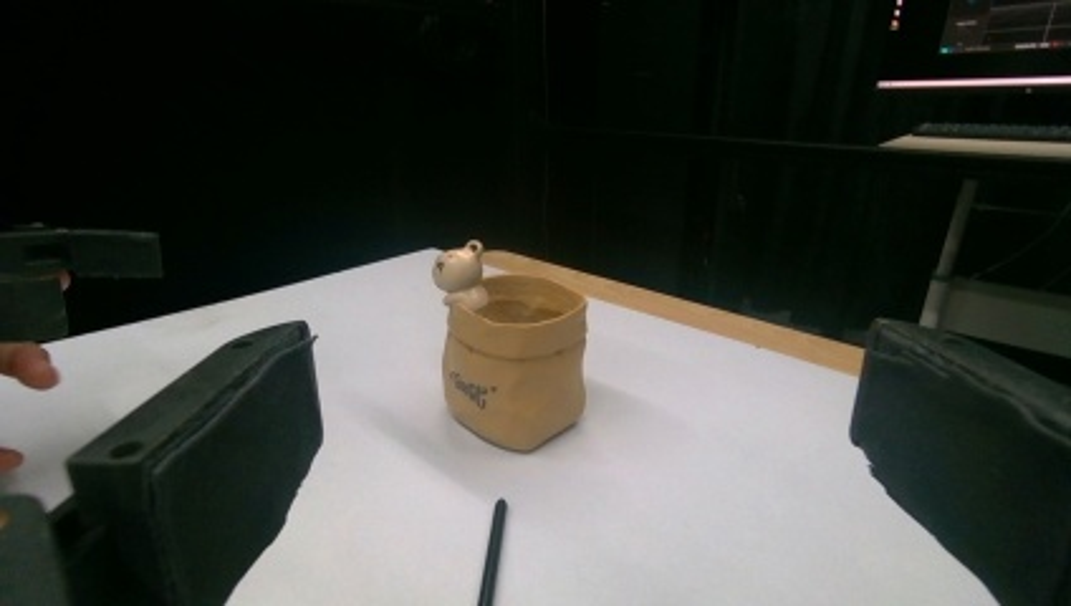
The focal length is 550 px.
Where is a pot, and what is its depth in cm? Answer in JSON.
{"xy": [514, 369], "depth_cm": 27.8}
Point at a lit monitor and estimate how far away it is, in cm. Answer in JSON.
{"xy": [1006, 31], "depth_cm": 126.8}
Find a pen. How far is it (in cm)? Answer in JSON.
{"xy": [491, 554], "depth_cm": 22.9}
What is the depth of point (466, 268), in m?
0.289
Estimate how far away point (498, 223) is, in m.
1.459
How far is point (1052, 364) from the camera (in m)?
1.598
